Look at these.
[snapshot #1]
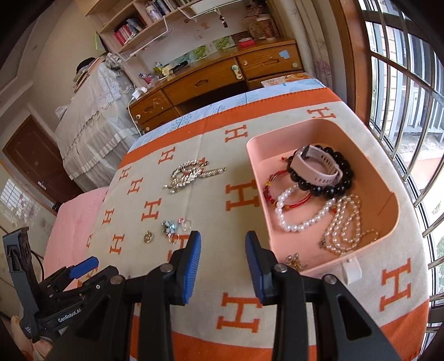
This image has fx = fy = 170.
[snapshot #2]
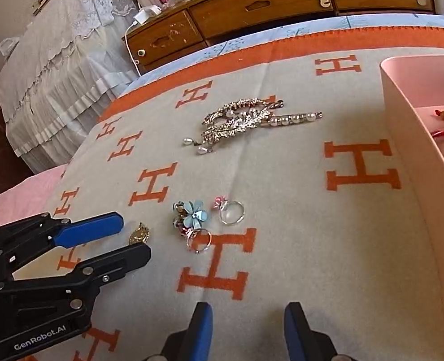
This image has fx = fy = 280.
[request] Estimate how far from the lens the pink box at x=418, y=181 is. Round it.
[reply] Around 0.12 m.
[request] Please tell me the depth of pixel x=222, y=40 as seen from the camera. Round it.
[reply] Around 0.99 m.
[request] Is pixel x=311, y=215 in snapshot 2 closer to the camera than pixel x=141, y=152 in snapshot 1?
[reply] Yes.
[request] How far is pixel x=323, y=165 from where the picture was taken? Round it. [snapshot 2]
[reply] Around 0.17 m.
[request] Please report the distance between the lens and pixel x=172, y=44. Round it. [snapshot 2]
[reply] Around 1.02 m.
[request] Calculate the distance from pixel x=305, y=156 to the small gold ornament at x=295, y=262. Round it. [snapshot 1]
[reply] Around 0.14 m.
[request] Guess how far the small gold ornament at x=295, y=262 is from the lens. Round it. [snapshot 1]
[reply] Around 0.14 m.
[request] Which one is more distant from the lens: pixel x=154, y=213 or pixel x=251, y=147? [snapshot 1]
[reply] Pixel x=154, y=213.
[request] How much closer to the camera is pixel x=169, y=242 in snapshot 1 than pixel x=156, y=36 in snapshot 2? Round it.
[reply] 0.77 m.
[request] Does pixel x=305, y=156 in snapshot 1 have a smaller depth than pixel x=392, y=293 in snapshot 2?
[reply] No.
